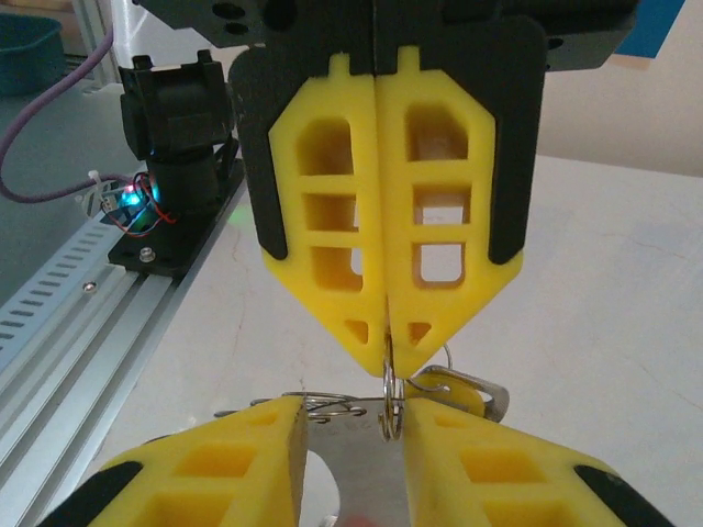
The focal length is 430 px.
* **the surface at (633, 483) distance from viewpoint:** 26.8 cm
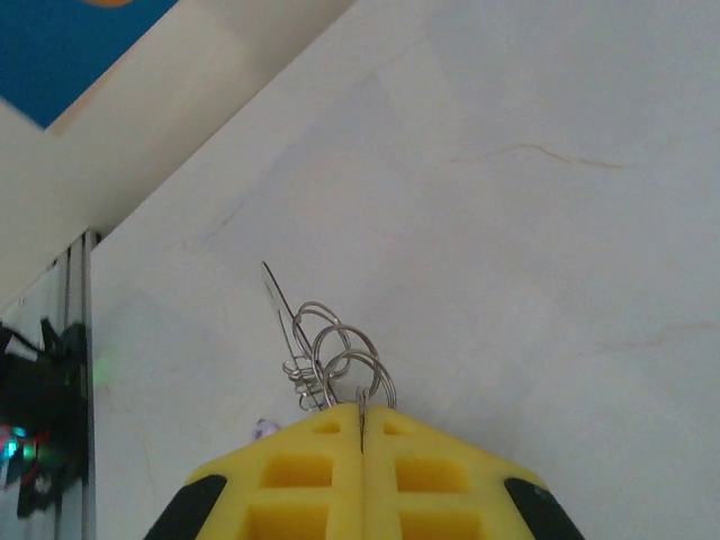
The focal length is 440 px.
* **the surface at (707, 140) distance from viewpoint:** 23.5 cm
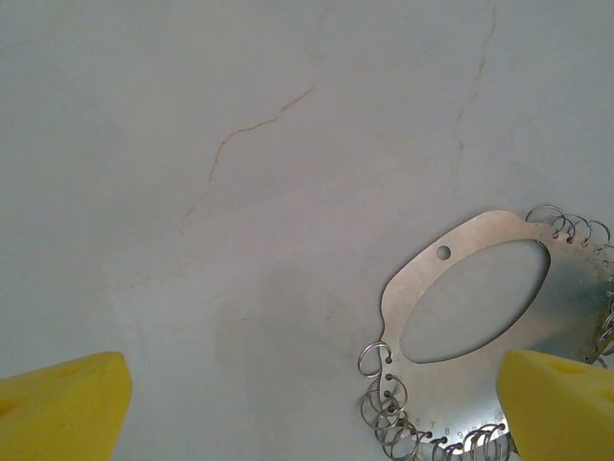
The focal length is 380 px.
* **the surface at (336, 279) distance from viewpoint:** 23.4 cm
